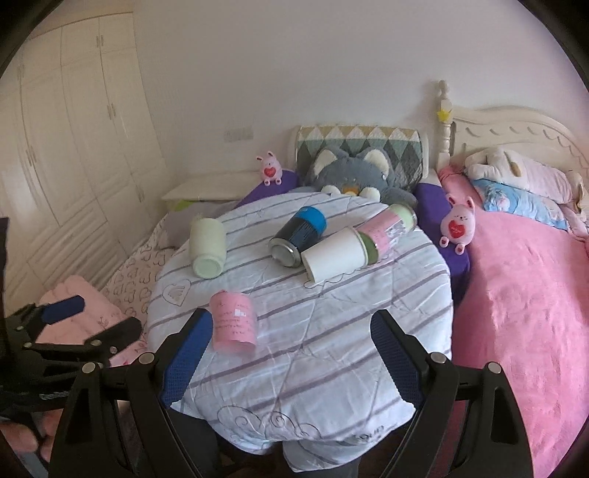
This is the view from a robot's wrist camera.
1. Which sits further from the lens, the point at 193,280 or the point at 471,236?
The point at 471,236
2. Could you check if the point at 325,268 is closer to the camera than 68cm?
Yes
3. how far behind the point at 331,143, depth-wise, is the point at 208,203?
Approx. 24.7cm
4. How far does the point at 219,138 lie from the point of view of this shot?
Approx. 148.3cm
